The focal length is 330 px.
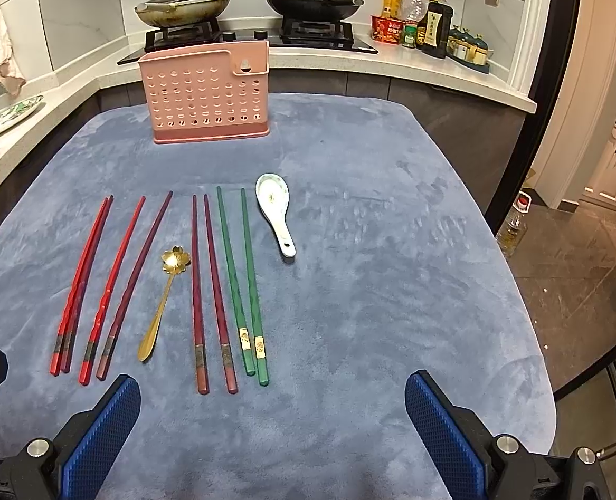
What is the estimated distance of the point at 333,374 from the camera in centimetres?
23.5

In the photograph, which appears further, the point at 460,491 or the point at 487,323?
the point at 487,323

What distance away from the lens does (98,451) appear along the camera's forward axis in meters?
0.07

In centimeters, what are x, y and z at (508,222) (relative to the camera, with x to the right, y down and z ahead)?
(88.8, -14.2, 124.9)

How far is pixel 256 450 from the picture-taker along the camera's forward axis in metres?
0.19

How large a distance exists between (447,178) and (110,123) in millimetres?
616

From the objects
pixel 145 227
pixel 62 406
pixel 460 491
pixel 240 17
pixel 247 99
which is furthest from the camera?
pixel 240 17

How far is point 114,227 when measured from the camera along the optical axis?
0.33 metres

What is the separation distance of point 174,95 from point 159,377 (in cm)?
38.5

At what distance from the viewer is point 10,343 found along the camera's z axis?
0.705ft

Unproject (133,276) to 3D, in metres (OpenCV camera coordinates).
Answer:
(-0.166, 0.023, 0.280)

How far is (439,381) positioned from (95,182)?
0.49 m

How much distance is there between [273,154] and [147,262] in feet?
0.77

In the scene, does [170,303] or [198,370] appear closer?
[198,370]

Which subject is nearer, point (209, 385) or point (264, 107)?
point (209, 385)

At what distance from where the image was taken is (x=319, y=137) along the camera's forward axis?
48.7cm

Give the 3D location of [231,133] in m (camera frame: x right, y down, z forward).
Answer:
(-0.112, -0.182, 0.473)

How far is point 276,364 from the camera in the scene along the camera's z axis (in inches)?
9.37

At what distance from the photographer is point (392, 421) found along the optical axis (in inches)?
8.28

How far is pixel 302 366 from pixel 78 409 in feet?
0.62

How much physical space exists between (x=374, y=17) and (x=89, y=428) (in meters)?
1.35

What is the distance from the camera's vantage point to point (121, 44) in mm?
961

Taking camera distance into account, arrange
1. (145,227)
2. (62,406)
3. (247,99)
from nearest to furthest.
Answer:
(62,406), (145,227), (247,99)
